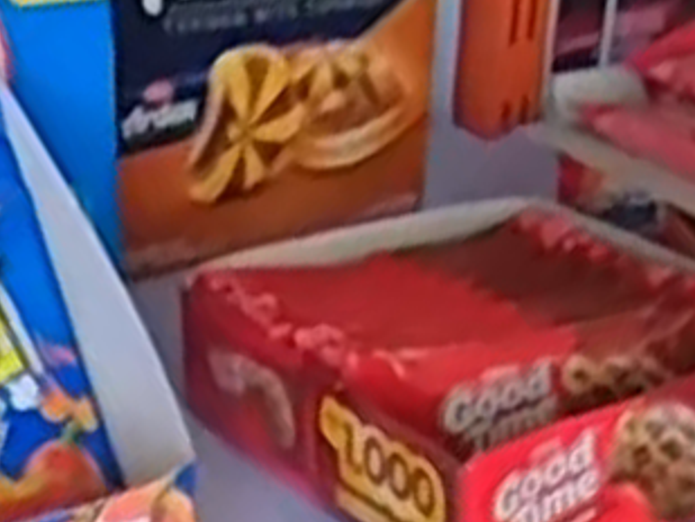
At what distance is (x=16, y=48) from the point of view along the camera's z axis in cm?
47.8

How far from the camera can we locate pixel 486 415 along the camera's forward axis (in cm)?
46.1

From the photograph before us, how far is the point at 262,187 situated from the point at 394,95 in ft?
0.205

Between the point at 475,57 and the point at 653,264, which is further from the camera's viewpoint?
the point at 475,57

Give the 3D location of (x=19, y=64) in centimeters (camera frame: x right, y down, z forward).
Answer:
(-8.6, -5.2, 48.0)

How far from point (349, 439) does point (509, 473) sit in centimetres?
4.9

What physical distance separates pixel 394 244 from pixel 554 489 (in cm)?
14.7

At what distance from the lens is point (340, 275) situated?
1.759 ft

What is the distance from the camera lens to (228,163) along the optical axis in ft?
1.979

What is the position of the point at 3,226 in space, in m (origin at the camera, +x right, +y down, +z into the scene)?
(-0.085, -0.008, 0.447)

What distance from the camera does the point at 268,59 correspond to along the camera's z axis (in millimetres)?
597

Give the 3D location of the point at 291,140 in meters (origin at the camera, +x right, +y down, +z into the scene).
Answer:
(-0.019, -0.042, 0.615)

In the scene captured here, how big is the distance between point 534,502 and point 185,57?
224mm

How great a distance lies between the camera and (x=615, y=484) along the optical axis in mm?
436

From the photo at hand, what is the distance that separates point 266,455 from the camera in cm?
48.6

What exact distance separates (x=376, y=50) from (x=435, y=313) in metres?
0.153

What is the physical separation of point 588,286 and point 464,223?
0.182 feet

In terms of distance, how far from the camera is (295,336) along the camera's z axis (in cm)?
47.6

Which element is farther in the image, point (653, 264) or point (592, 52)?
point (592, 52)

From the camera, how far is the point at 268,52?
23.45 inches
